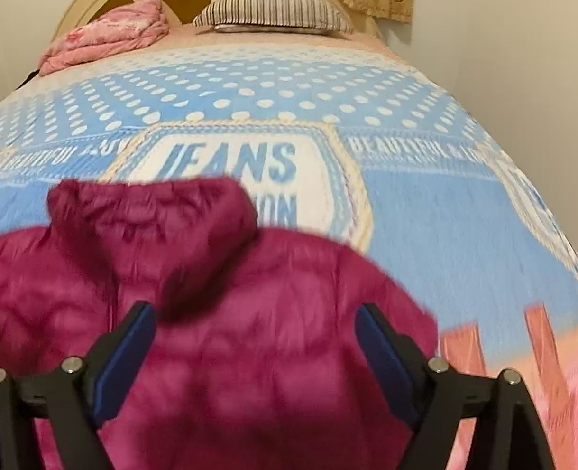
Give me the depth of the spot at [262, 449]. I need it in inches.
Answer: 5.3 inches.
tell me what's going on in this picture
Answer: a gripper is held over a magenta garment laid out on a bed, with a pillow and a pink bundle of fabric at the far end.
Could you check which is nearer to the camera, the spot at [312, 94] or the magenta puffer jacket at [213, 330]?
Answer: The magenta puffer jacket at [213, 330].
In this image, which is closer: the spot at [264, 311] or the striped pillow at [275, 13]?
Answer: The spot at [264, 311].
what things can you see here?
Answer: a magenta garment, a bed with a printed blue cover, a striped pillow, a bundled pink patterned cloth and two gripper fingers.
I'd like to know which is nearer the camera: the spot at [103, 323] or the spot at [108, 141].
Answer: The spot at [103, 323].
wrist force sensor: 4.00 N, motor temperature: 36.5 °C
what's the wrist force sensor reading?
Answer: the wrist force sensor reads 4.00 N.
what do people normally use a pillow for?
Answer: resting their head on
